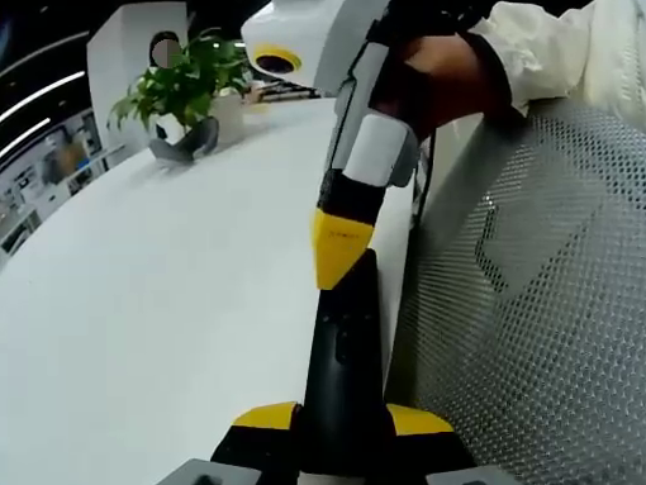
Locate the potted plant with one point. [186, 77]
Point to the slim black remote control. [345, 364]
